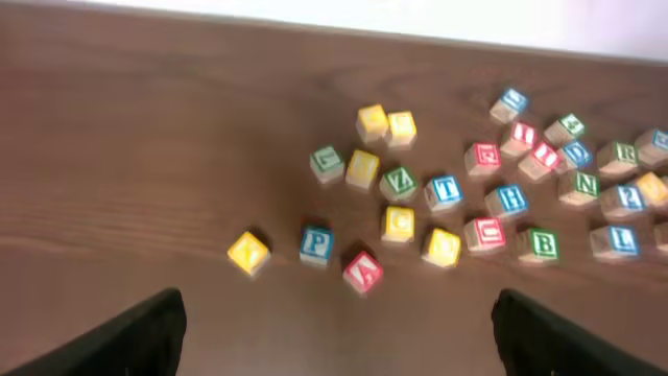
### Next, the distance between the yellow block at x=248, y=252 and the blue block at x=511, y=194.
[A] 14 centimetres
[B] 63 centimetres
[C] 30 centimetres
[C] 30 centimetres

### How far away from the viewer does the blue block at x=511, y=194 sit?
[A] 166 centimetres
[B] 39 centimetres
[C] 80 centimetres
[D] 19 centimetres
[B] 39 centimetres

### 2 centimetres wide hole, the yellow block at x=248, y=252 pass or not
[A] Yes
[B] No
[B] No

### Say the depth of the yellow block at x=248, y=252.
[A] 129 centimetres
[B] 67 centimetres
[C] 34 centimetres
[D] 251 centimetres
[C] 34 centimetres

